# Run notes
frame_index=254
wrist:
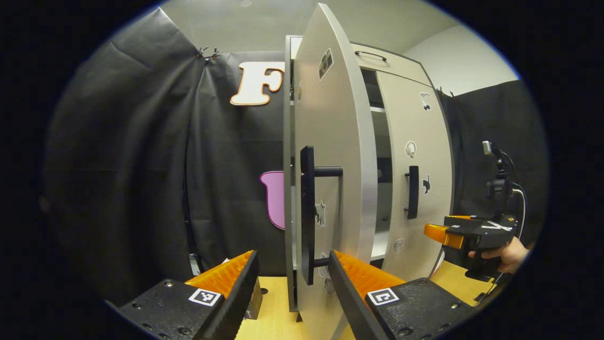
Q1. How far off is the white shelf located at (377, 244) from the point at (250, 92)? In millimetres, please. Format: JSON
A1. {"answer_mm": 851}

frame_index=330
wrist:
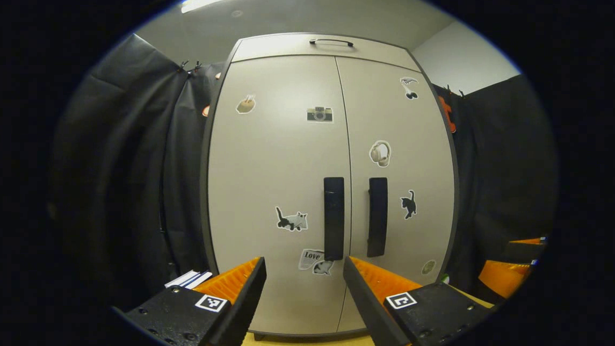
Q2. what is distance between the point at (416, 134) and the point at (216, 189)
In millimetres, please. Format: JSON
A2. {"answer_mm": 379}

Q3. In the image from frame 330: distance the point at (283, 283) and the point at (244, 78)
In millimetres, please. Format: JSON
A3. {"answer_mm": 447}

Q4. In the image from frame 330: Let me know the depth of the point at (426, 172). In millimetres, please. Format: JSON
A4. {"answer_mm": 269}

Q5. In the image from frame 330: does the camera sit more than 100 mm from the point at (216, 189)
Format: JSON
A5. {"answer": true}

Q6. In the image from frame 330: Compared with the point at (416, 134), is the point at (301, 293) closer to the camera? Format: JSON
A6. {"answer": true}

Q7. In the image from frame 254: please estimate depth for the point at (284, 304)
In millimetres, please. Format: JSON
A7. {"answer_mm": 493}

